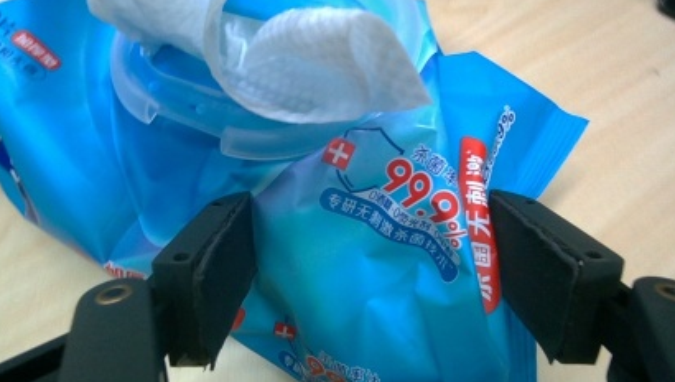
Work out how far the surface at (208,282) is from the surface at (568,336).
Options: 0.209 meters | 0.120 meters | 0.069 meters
0.069 meters
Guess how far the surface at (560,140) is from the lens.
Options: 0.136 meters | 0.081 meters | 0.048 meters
0.136 meters
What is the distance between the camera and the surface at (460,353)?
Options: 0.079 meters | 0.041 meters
0.079 meters
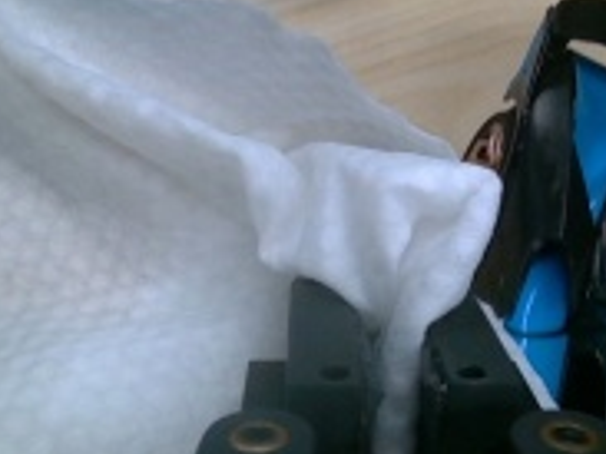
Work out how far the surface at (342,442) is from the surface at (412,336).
0.016 meters
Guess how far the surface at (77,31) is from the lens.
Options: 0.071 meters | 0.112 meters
0.112 meters
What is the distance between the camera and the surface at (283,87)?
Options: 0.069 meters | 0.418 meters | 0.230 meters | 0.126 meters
0.126 meters
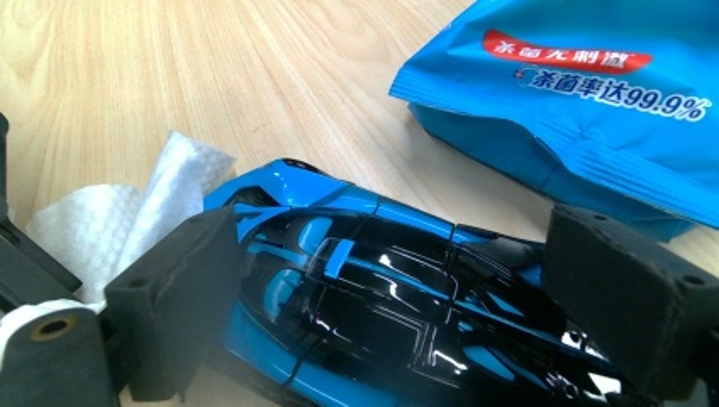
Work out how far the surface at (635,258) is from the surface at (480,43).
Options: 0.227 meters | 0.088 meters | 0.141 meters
0.088 meters
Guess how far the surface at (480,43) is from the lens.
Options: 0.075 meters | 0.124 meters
0.124 meters
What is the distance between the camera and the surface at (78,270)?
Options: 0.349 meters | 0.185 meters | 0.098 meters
0.098 meters
